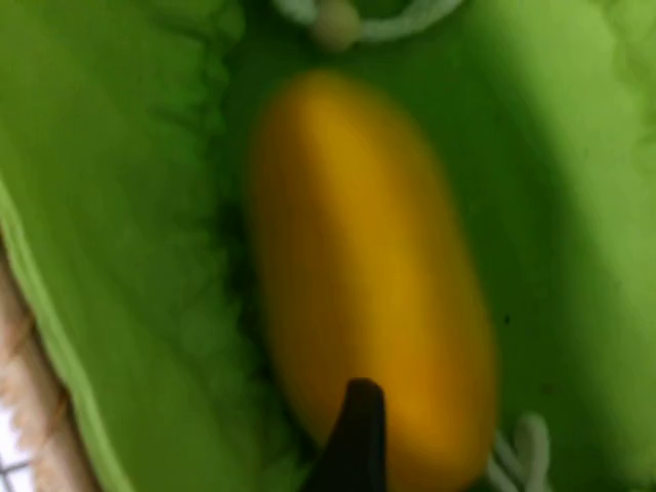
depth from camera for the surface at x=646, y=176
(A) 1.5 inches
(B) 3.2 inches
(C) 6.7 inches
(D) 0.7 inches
(C) 6.7 inches

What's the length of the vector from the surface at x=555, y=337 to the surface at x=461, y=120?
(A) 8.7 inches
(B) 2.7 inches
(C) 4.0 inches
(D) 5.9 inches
(B) 2.7 inches

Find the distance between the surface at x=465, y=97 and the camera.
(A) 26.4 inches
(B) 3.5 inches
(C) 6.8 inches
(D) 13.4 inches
(C) 6.8 inches

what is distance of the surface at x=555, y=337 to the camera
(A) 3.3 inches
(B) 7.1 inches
(B) 7.1 inches

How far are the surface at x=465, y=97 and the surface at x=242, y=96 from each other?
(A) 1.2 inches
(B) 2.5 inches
(B) 2.5 inches

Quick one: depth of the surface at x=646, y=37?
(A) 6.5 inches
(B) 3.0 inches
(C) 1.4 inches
(A) 6.5 inches

